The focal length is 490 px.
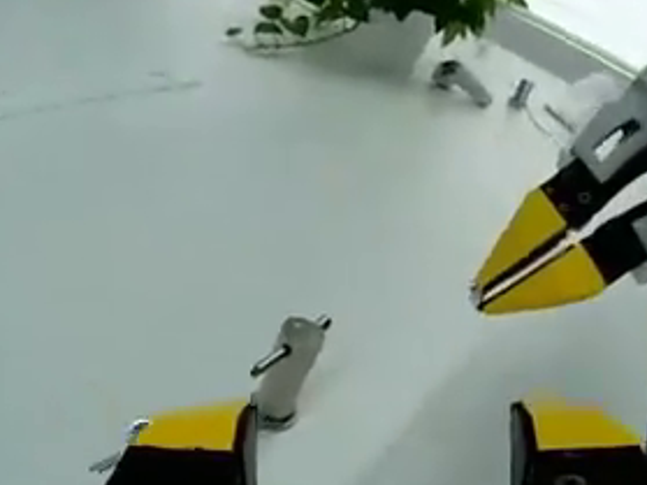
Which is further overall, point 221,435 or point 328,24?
point 328,24

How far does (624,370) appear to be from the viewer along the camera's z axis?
350 mm

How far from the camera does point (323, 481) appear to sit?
8.65 inches

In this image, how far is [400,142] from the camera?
0.588m

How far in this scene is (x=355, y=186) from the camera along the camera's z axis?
0.464m

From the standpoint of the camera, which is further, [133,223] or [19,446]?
[133,223]

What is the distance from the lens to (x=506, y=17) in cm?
209.3

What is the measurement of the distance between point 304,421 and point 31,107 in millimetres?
372

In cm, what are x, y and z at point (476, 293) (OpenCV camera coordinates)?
(5.9, 2.1, 18.5)

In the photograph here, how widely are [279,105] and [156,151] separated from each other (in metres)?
0.203

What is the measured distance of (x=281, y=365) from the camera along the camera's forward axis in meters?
0.212

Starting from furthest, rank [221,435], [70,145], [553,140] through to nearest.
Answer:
1. [553,140]
2. [70,145]
3. [221,435]

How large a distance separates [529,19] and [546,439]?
7.983ft

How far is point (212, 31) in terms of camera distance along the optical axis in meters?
0.729

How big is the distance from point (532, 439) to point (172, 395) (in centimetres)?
19.0

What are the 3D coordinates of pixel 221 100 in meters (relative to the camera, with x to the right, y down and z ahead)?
(-0.116, -0.156, 0.526)

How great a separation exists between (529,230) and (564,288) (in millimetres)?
27

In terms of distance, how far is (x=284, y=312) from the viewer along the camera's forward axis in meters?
0.306

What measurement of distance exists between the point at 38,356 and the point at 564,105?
1.324 meters

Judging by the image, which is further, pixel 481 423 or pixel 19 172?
pixel 19 172

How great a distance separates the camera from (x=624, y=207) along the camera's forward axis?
0.696 m

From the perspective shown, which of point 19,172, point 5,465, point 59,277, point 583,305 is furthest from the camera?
point 583,305

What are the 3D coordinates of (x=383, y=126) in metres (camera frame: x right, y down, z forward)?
(0.077, -0.150, 0.618)
